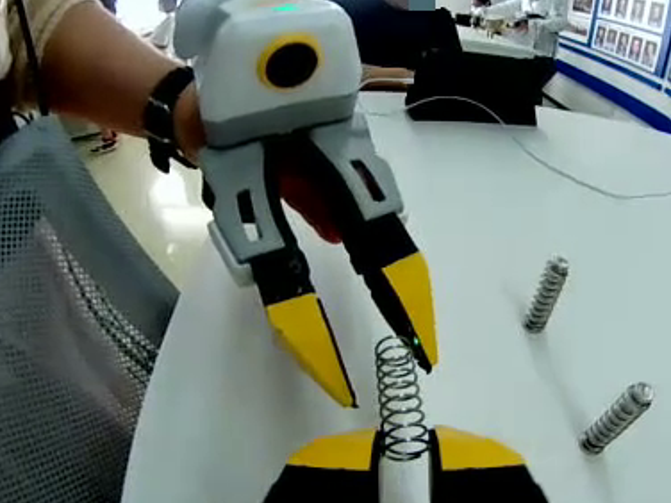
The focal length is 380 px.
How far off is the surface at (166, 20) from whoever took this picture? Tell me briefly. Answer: That's 9.4 ft.
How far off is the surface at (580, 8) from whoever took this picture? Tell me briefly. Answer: That's 8.4 ft.
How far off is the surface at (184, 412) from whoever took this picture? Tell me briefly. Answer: That's 0.6 ft.
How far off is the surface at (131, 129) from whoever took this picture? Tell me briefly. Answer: That's 0.8 ft.
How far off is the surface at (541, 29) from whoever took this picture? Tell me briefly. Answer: That's 5.7 ft.
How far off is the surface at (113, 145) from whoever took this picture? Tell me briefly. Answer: That's 9.2 ft.
